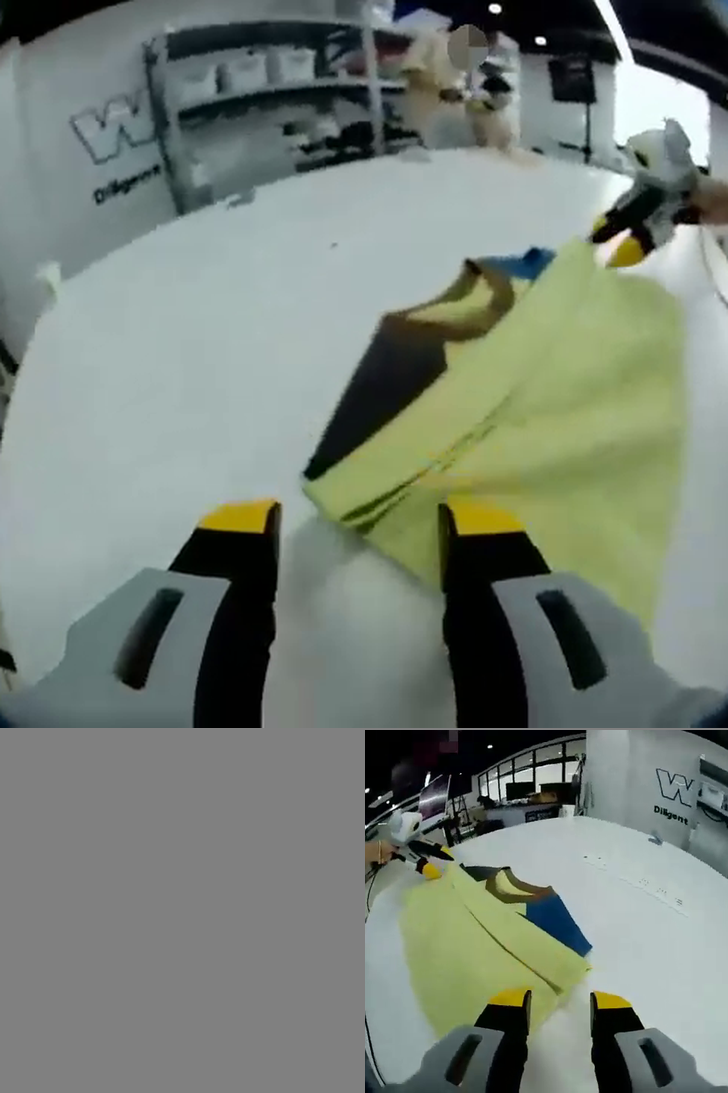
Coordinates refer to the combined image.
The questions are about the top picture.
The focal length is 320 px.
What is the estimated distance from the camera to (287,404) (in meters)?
0.197

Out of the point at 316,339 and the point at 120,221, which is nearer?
the point at 316,339

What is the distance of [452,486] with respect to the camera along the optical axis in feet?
0.456

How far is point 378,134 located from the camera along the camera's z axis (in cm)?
209.1

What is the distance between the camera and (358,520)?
13.1 cm

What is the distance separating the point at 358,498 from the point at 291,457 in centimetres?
4.9

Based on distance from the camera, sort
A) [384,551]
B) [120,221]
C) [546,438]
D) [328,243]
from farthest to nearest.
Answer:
[120,221] > [328,243] > [546,438] > [384,551]

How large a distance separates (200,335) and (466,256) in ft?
0.924

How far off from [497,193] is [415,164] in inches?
15.94

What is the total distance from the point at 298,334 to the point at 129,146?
2482 mm

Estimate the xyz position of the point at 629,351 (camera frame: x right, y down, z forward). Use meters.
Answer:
(0.201, -0.010, 0.184)

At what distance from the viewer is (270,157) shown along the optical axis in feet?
4.746

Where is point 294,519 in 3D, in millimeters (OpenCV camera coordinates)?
(-33, 75, 142)

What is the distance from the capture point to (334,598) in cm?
11.2

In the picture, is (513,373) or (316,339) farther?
(316,339)

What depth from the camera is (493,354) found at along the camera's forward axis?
0.655 ft

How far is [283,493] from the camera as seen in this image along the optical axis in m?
0.152

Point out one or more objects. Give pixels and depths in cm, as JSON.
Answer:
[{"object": "white worktop", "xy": [169, 365], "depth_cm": 23.8}, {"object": "folded yellow garment", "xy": [547, 410], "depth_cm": 16.5}]
